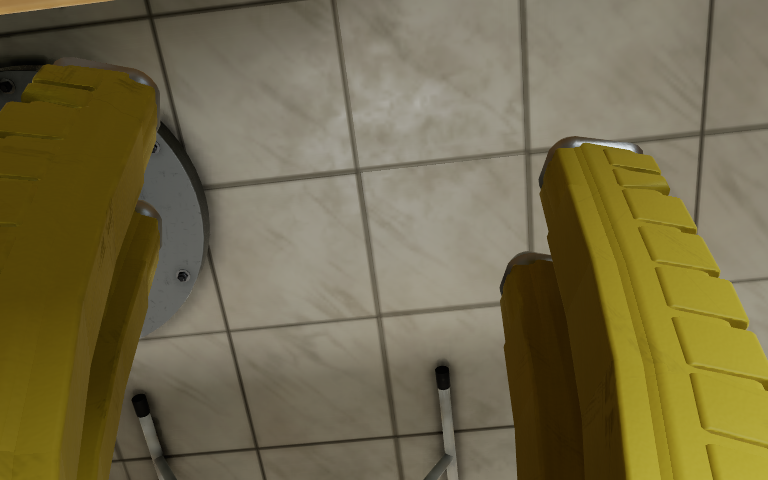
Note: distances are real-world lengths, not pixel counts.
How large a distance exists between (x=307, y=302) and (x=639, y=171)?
1250 mm

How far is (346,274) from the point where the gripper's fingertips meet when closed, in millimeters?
1191

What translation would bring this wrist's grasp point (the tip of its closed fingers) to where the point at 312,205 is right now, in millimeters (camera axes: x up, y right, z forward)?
(56, -122, 1129)

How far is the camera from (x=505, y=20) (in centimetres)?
113.8

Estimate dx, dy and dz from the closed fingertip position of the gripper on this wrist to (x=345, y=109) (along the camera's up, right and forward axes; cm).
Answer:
(21.6, -5.8, 105.5)

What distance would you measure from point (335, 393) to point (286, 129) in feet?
1.849

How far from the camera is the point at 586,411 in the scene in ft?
0.318

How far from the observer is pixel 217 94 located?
1.193 metres

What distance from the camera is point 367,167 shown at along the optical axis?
124.4 centimetres

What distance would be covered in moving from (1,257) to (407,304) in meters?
1.285

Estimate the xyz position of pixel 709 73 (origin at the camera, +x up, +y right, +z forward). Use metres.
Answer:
(0.278, 0.543, 1.170)

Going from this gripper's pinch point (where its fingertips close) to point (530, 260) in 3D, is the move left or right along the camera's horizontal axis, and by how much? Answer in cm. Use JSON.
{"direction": "right", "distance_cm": 4.0}

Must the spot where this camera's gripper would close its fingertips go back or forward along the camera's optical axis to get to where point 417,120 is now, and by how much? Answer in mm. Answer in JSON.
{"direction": "forward", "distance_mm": 1062}

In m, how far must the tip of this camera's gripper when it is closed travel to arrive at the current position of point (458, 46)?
1.064

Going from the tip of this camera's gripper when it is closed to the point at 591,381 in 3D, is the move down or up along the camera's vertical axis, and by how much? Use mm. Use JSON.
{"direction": "down", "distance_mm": 27}

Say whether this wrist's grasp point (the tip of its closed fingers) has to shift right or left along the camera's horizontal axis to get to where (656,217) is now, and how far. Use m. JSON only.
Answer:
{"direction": "right", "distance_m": 0.054}

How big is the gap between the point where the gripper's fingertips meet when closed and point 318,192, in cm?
112.7

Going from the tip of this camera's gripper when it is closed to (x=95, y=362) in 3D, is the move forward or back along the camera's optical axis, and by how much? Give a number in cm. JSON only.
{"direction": "back", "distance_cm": 3.3}

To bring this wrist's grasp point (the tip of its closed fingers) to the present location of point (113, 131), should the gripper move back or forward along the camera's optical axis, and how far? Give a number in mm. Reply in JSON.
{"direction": "back", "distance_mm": 33}

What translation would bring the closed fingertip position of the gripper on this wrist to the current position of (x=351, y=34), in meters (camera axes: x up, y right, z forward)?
(0.329, -0.046, 1.003)
